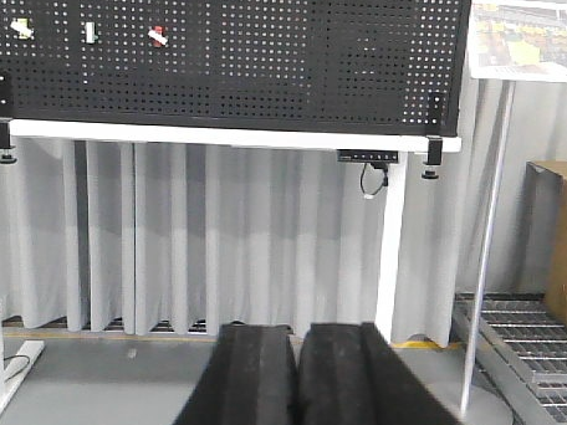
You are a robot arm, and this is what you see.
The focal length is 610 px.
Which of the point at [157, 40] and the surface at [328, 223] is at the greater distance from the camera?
The surface at [328, 223].
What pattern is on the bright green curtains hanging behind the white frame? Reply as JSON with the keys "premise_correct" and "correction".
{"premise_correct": false, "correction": "The curtains are pale grey, not bright green, and they look plain."}
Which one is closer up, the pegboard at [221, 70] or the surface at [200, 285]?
The pegboard at [221, 70].
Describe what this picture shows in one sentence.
A black pegboard is mounted above a white horizontal bar, with pale grey curtains hanging behind and a grey surface below, and a dark gripper at the bottom edge.
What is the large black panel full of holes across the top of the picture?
A pegboard
